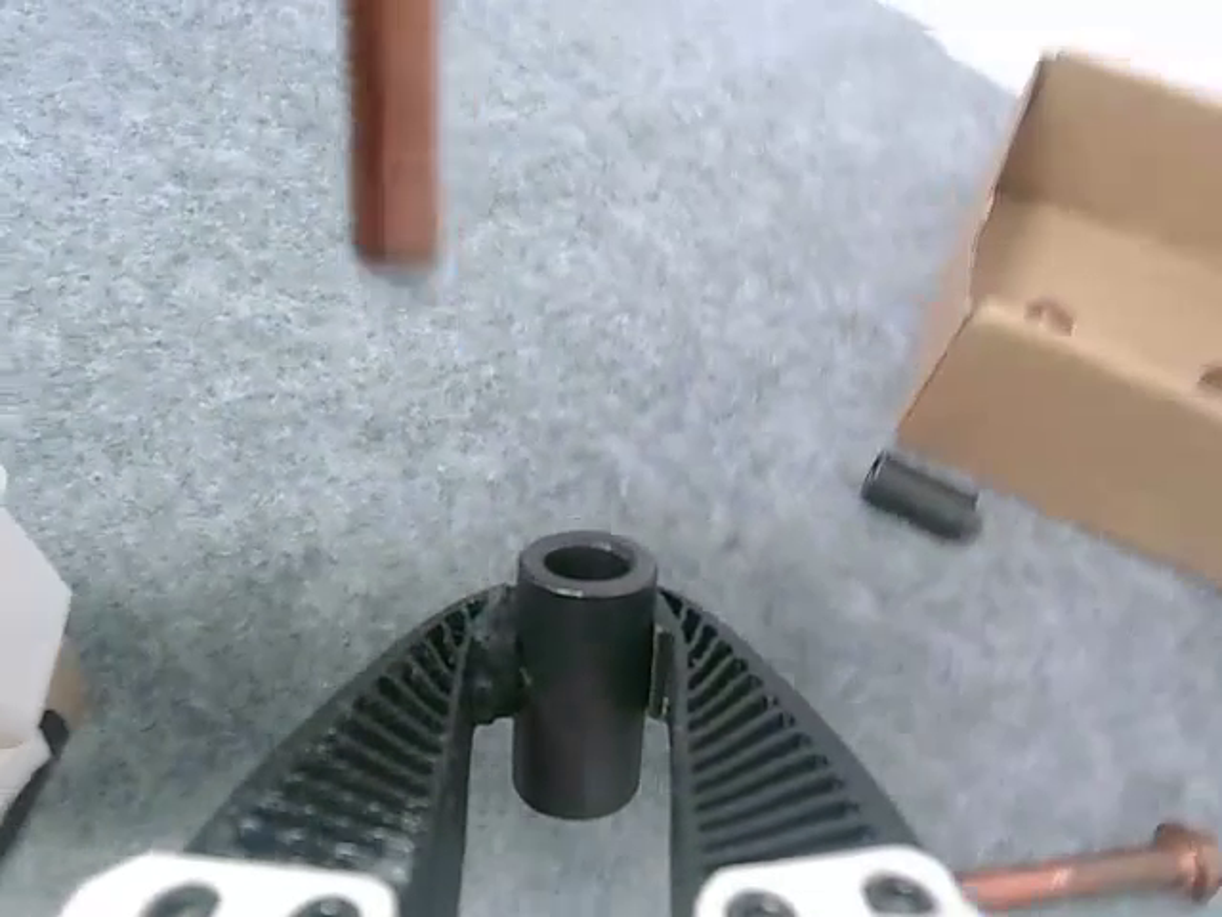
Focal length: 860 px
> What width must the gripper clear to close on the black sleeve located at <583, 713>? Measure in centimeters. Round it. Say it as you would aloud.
two centimetres
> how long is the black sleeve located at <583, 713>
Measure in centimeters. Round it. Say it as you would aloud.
four centimetres
